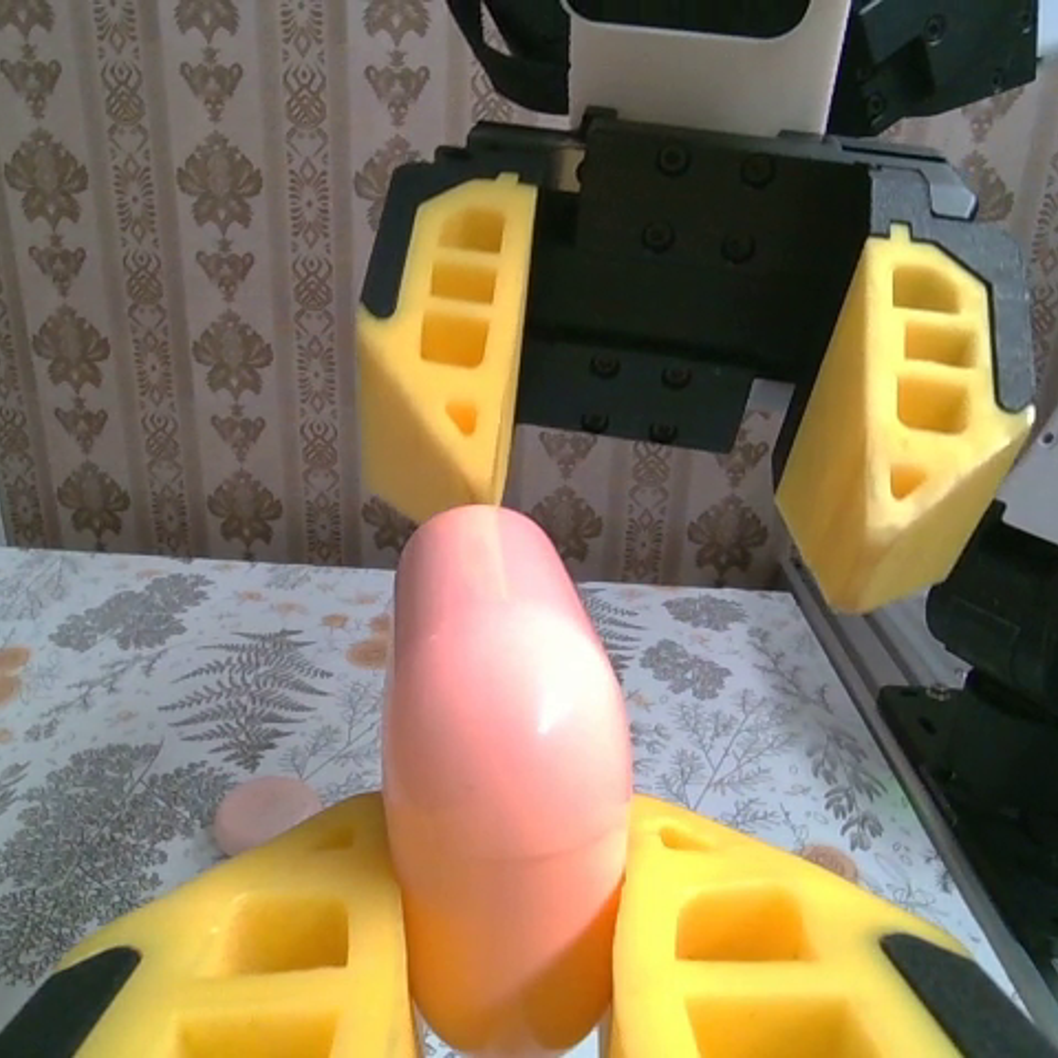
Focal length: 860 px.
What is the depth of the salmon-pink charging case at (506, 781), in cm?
7.0
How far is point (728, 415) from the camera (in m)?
0.19
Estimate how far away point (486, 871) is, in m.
0.07
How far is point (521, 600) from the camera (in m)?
0.08
